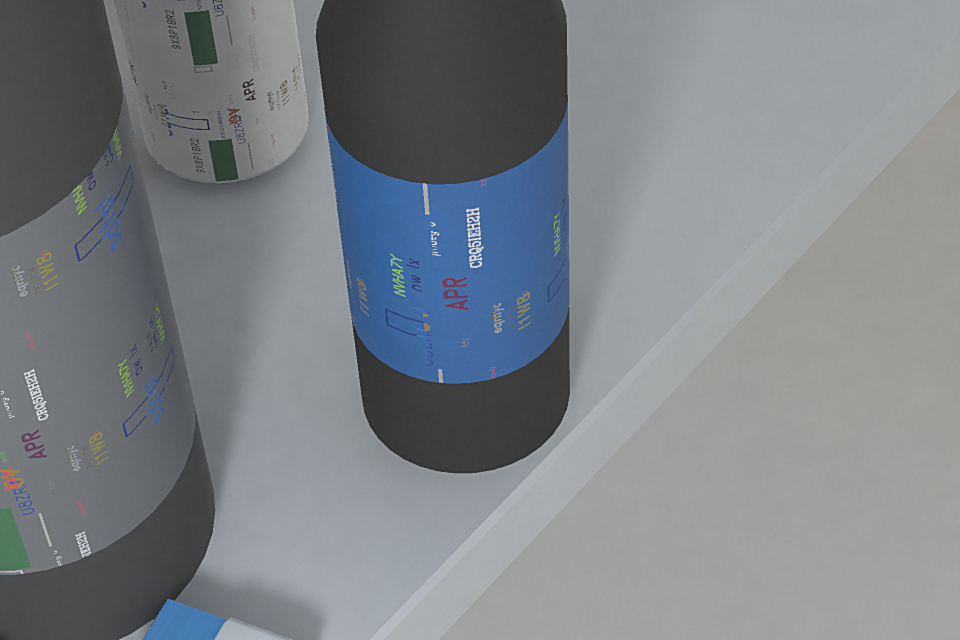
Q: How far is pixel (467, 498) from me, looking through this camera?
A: 0.581m
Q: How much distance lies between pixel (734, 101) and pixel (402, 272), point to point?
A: 0.193m
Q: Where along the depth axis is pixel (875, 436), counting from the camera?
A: 1.552m
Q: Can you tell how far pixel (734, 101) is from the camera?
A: 0.680m
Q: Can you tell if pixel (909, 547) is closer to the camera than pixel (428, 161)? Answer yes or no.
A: no
